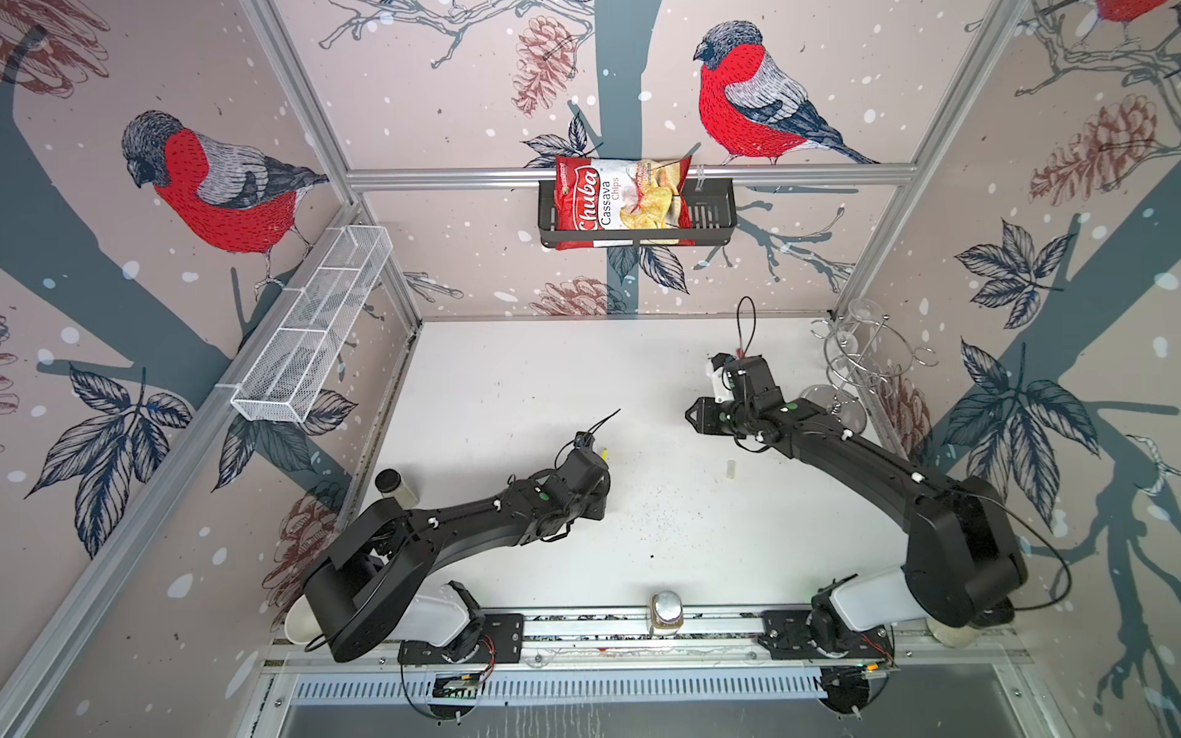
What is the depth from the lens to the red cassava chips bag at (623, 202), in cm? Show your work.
Real size ≈ 16.5 cm
Edges: (621, 158), (625, 245)
Size in the image = √((625 - 621)² + (245 - 158)²) = 87 px
Focal length ≈ 450 px
Depth = focal length × real size / size in the image = 450 × 16.5 / 87 = 85.3 cm
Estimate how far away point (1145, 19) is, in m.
0.544
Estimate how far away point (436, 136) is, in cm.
90.0
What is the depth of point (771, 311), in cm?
125.7
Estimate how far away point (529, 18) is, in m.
0.770
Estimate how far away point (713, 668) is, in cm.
72.0
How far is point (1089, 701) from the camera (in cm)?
63.5
